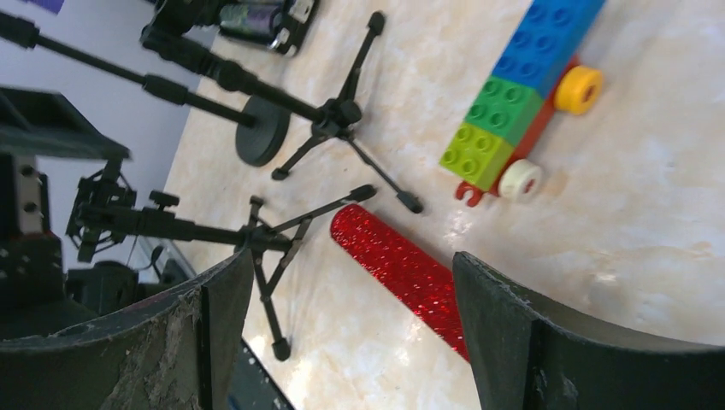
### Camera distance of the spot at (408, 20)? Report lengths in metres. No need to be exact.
0.35 metres

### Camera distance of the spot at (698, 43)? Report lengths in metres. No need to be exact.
0.20 metres

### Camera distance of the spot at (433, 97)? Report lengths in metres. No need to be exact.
0.31 metres

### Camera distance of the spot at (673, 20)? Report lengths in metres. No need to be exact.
0.21 metres

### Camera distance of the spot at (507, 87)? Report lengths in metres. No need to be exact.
0.22 metres

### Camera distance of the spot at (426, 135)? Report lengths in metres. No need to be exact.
0.31 metres

